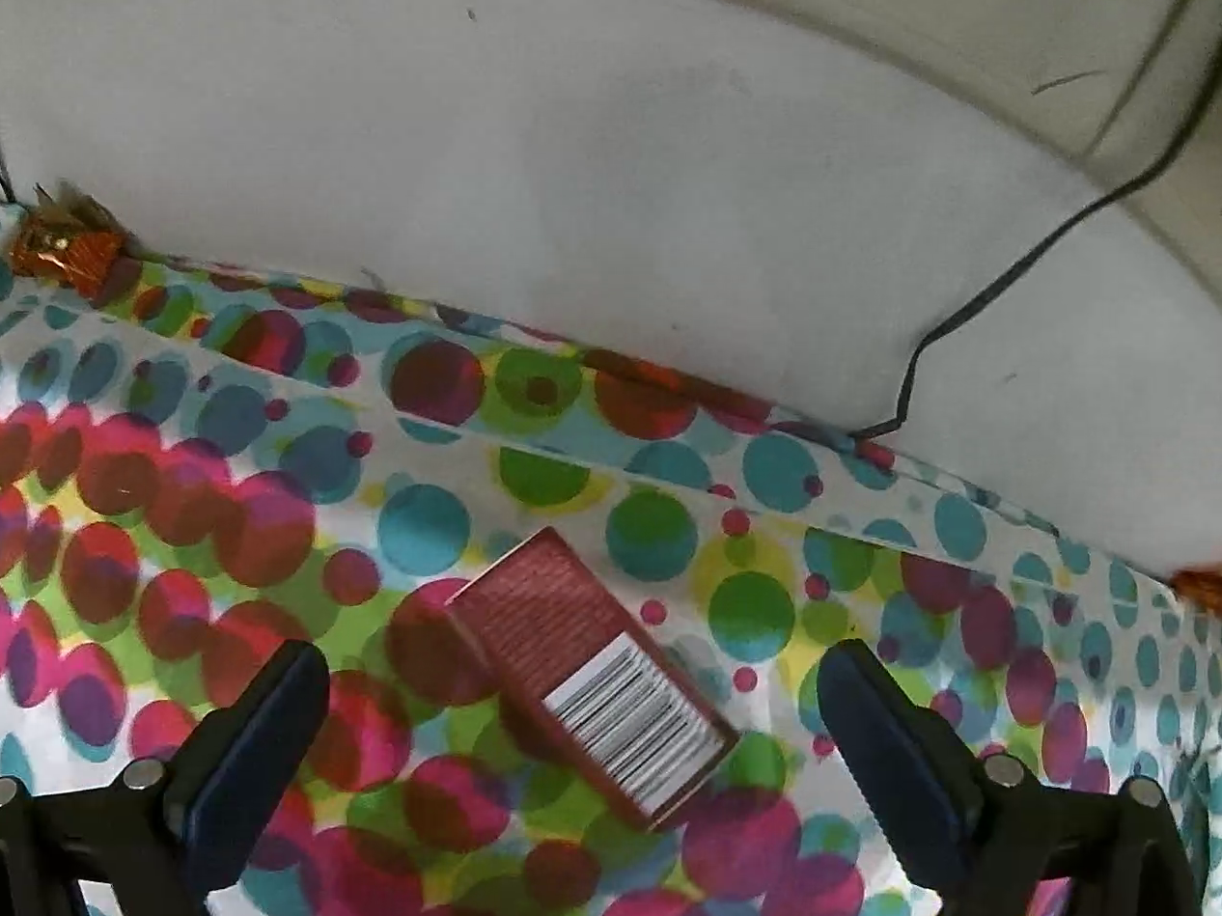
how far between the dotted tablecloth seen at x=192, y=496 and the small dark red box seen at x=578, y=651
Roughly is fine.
Looks like 12 cm.

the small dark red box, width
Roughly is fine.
My estimate is 3 cm.

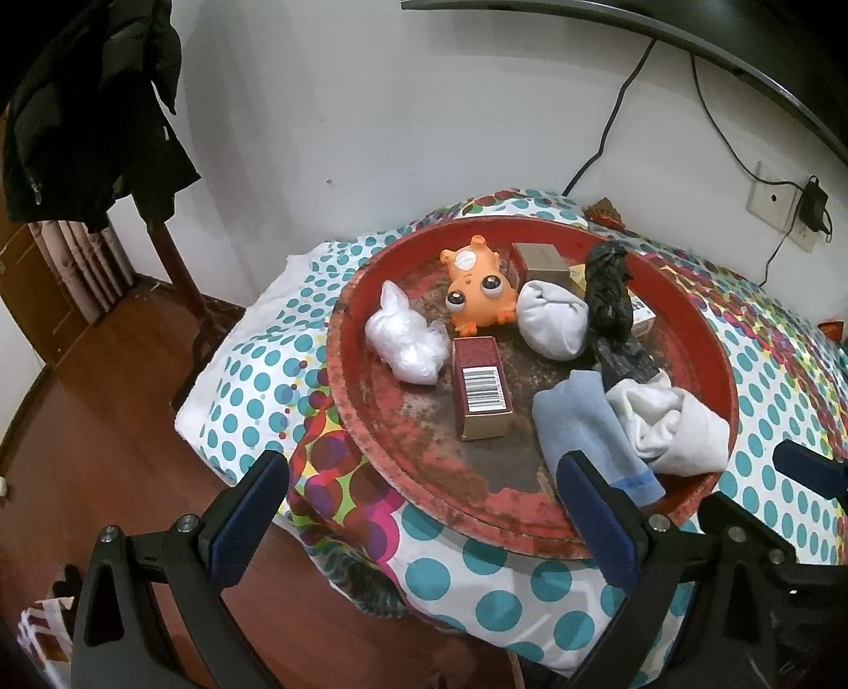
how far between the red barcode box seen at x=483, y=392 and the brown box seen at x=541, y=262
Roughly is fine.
Looks like 13 cm.

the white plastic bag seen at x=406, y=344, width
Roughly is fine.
My estimate is 4 cm.

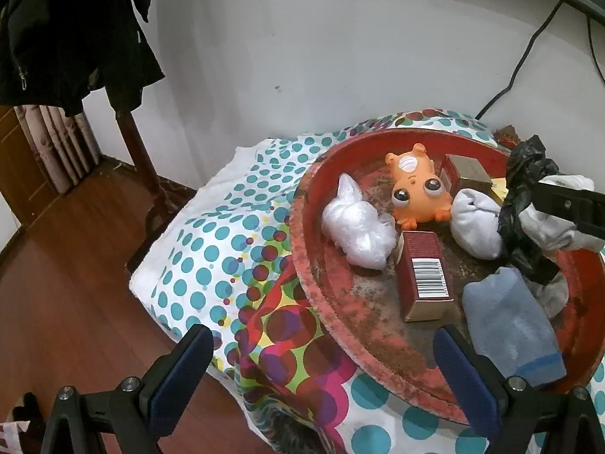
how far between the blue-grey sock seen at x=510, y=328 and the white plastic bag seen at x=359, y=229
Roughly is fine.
Looks like 13 cm.

